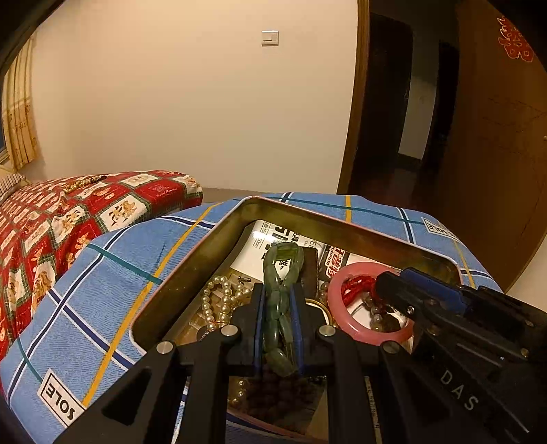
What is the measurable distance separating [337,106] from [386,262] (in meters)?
1.05

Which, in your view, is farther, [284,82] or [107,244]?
[284,82]

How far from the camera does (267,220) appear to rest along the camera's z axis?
7.77 inches

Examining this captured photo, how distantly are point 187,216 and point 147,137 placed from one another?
53.01 inches

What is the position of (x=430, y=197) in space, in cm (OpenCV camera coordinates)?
(121.8, -21.2, 131.1)

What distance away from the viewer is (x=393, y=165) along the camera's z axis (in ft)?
8.19

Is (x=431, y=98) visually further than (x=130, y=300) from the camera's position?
Yes

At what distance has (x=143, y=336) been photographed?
0.09 meters

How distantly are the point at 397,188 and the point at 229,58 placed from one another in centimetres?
189.7

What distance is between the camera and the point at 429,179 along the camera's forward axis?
2232 mm

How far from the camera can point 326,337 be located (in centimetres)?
7.0

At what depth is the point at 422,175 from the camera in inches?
92.04

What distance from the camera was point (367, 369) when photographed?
5.9 centimetres

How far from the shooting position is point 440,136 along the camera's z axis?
2.04 m

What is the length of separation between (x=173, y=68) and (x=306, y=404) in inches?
56.38

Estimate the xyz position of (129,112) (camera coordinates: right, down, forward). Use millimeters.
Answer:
(-981, -775, 1065)

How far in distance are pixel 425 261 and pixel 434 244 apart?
7.9cm

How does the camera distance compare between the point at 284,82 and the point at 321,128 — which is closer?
the point at 284,82

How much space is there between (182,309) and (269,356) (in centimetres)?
7.9

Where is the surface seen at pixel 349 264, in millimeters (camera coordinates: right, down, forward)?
(62, 34, 162)

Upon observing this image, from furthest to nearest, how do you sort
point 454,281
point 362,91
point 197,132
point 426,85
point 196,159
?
point 426,85
point 196,159
point 197,132
point 362,91
point 454,281

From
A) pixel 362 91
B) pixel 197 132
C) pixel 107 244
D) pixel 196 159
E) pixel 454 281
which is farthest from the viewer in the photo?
pixel 196 159

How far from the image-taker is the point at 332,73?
85.5 cm
